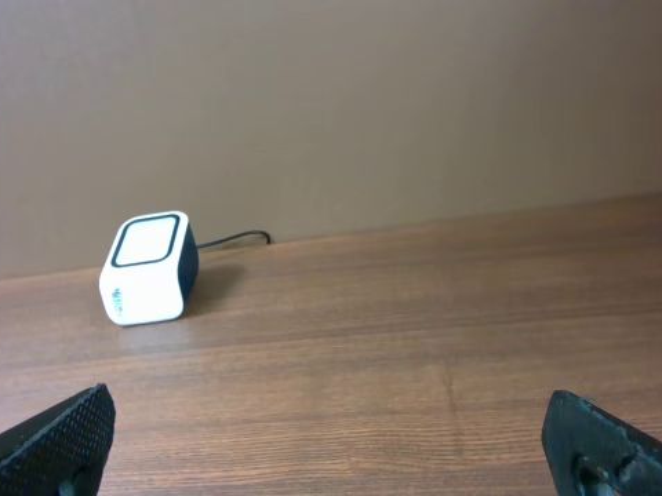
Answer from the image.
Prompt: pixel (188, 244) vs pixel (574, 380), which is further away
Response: Pixel (188, 244).

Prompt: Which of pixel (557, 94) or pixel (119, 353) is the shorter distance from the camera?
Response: Pixel (119, 353).

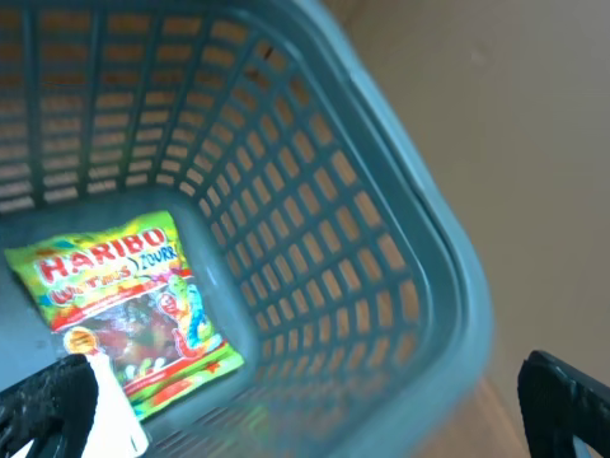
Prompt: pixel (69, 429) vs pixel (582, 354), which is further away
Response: Pixel (582, 354).

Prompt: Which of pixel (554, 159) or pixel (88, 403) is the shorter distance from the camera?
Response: Pixel (88, 403).

